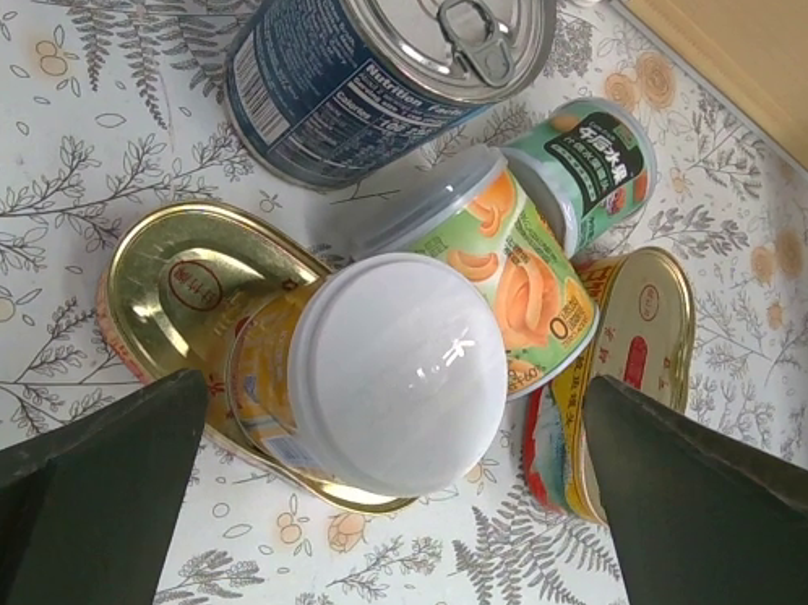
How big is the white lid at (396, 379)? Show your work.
Physical span ≈ 6.4 cm
Endpoints: (396, 253), (396, 495)
Span in the image = 495 - 253 = 242 px
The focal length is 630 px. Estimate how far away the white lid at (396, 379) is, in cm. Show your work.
Depth = focal length · physical span / span in the image = 630 · 6.4 / 242 = 16.7 cm
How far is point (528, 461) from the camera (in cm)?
32.3
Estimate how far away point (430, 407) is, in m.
0.169
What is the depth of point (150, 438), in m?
0.121
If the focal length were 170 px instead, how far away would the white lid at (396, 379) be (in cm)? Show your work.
Depth = focal length · physical span / span in the image = 170 · 6.4 / 242 = 4.5 cm
